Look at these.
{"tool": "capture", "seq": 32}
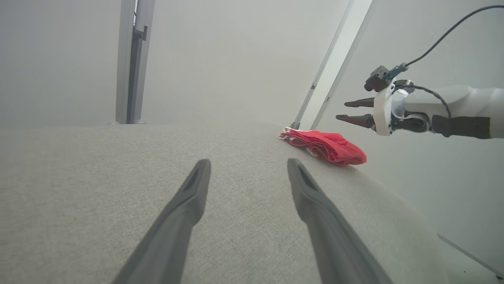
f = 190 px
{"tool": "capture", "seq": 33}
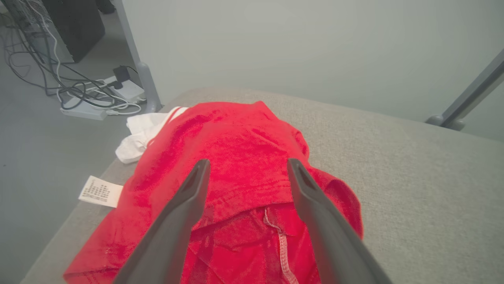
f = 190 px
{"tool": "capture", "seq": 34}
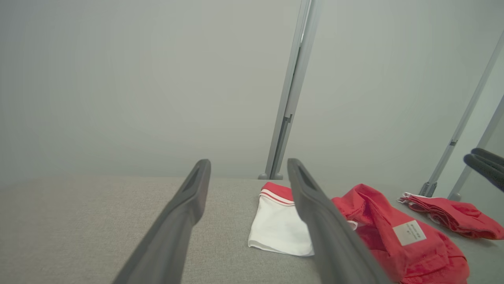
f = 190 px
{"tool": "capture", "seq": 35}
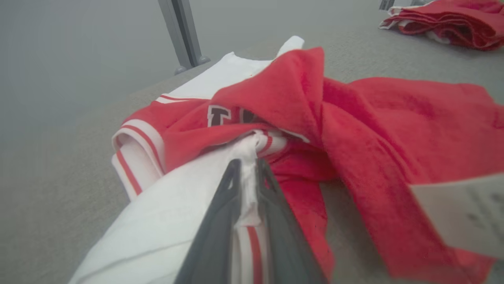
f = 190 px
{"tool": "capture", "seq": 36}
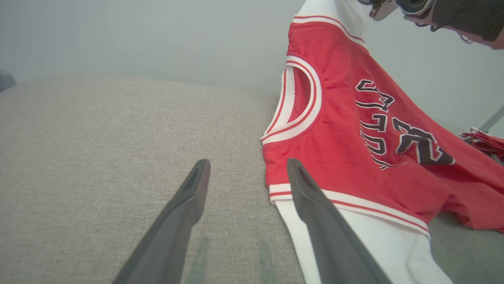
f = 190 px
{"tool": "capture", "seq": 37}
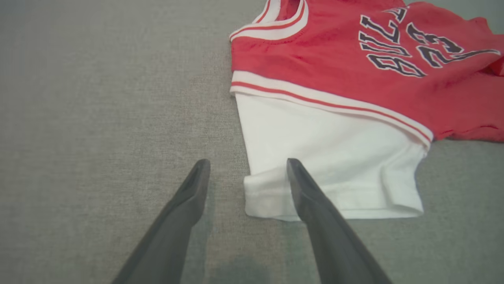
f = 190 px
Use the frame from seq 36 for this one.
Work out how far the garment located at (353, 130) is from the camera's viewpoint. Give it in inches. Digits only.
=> 9
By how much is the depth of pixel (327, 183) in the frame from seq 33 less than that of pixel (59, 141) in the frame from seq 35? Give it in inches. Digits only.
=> 2
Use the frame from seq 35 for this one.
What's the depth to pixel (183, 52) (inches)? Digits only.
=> 20
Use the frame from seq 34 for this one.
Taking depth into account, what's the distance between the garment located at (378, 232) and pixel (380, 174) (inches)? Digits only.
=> 32
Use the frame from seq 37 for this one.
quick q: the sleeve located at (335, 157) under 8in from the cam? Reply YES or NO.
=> YES
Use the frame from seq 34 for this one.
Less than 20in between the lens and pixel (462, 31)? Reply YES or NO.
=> NO
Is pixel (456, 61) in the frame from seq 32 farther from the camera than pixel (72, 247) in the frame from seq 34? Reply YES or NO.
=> YES
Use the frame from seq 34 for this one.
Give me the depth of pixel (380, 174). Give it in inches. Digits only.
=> 37
